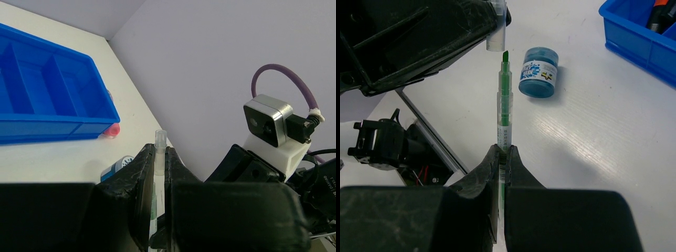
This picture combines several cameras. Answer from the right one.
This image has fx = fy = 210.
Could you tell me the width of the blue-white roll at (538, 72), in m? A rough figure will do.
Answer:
About 0.06 meters.
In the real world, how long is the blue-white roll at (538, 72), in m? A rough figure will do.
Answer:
About 0.09 meters.
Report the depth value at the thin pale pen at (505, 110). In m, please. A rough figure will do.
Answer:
About 0.13 meters.
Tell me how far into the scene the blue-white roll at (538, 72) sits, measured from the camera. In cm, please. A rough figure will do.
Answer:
About 34 centimeters.
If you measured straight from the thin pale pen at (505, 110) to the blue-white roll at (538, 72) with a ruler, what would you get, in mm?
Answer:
About 234 millimeters.
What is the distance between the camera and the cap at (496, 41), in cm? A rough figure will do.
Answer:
About 11 centimeters.
